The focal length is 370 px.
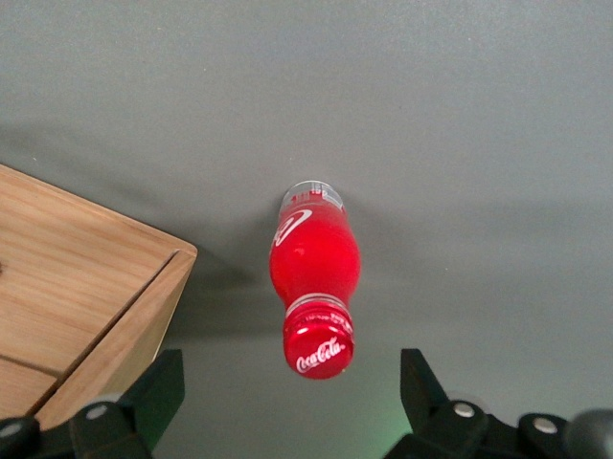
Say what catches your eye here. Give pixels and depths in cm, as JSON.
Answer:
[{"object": "bottle", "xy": [314, 268], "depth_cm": 18.2}]

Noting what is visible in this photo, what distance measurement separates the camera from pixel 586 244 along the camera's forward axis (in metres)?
0.331

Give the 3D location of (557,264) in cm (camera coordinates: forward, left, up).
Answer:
(33.7, -22.7, -3.2)

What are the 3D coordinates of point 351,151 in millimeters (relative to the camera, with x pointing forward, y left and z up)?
(294, -33, 62)

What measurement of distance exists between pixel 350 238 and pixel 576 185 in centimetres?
23.1

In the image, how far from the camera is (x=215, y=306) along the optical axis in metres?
0.339

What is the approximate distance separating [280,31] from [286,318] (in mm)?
210

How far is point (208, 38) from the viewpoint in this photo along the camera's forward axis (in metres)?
0.262

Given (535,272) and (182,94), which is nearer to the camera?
(182,94)

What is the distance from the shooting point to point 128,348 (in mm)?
183

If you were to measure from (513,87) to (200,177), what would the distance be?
25.4 cm

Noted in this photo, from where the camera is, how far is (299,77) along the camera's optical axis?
0.273 meters

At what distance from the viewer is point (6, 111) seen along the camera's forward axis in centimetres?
27.4

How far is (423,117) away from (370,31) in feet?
0.246

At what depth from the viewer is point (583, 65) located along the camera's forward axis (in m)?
0.278

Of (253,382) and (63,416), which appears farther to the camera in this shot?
(253,382)

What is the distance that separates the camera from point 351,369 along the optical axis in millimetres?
369

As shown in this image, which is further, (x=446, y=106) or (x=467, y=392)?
(x=467, y=392)
